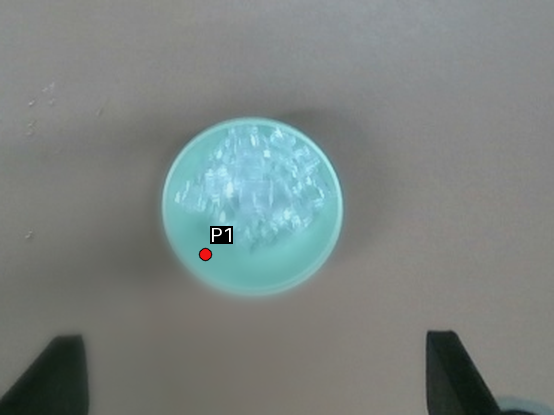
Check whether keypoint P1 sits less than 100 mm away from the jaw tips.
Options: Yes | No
No

